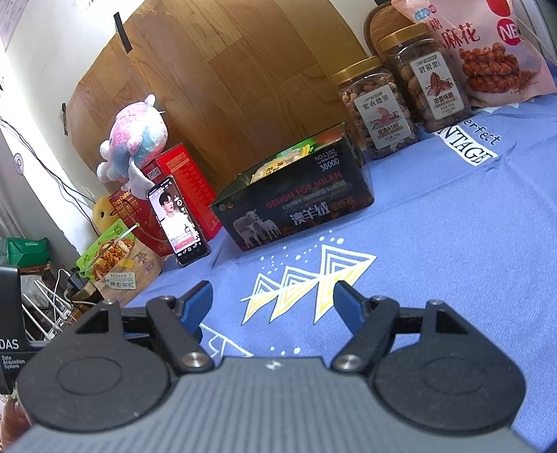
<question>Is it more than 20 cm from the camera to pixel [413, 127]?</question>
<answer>yes</answer>
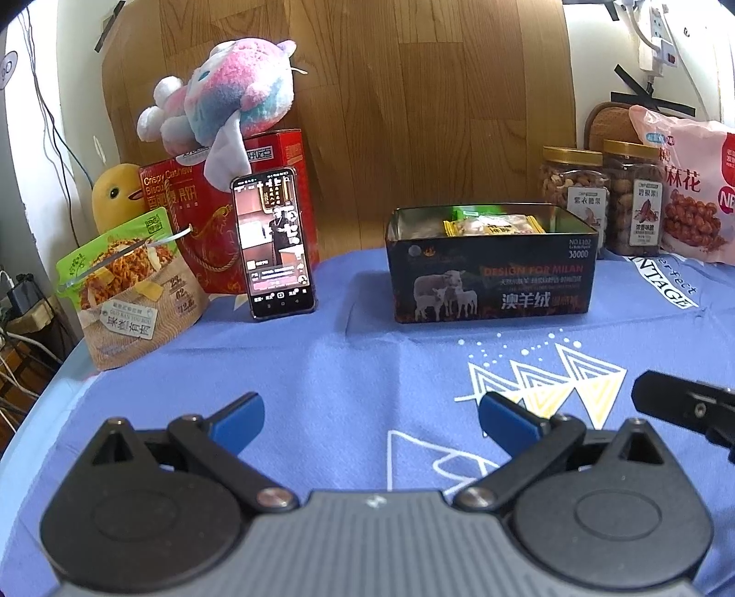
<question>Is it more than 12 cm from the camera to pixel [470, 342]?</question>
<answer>yes</answer>
